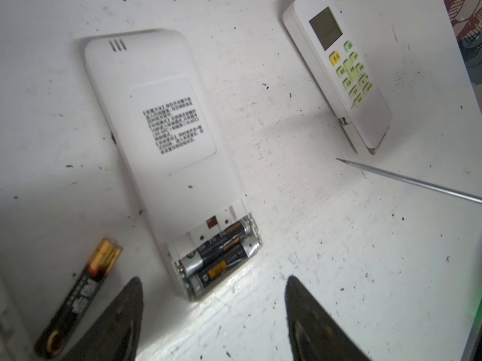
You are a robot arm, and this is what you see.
from the camera's view, the battery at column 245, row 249 is, relative to the white remote control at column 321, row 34, on the left.
the on-screen vertical direction for getting the battery to the white remote control is up
